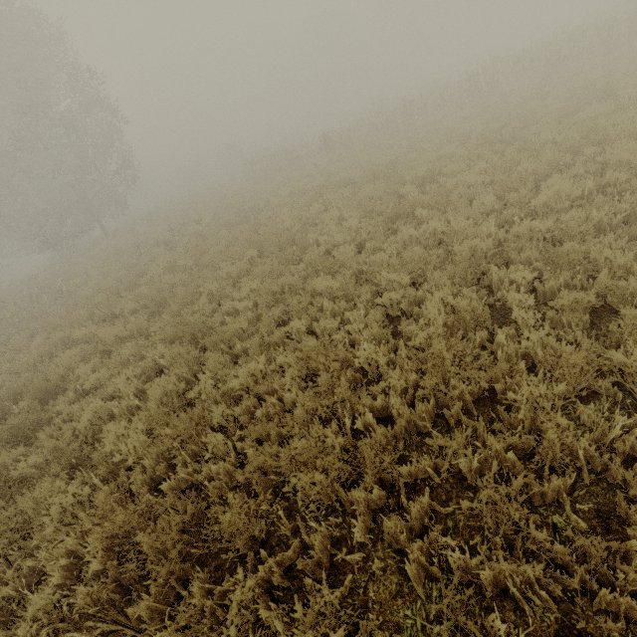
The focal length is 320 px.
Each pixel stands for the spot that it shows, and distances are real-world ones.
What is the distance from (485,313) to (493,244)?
2175mm

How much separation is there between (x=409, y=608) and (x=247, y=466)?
183cm

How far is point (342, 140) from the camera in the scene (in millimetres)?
24062

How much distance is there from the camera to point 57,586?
11.6 ft

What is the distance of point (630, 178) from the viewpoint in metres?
6.09

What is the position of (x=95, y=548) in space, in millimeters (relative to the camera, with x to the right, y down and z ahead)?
(-2465, 2542, 3514)

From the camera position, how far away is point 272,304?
7020 mm

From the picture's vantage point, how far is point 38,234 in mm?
24594

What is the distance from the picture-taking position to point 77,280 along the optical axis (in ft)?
53.4

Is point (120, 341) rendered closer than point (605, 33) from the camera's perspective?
Yes

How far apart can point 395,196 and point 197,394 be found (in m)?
7.86

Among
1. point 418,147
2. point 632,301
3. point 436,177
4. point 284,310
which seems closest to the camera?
point 632,301

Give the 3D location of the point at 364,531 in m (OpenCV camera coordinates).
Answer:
(0.43, 1.97, 2.94)

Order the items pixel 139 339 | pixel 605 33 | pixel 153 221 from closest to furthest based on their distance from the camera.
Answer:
pixel 139 339, pixel 605 33, pixel 153 221

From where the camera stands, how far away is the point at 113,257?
17734 mm

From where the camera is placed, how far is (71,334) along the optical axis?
933 cm

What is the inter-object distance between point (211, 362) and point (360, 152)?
16.0 metres

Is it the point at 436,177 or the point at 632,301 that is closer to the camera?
the point at 632,301

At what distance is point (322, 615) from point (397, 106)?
30.0 meters

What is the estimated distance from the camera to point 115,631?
108 inches

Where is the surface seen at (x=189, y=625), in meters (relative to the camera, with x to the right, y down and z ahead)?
(-1.17, 2.79, 2.90)

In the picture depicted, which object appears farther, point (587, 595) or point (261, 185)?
point (261, 185)
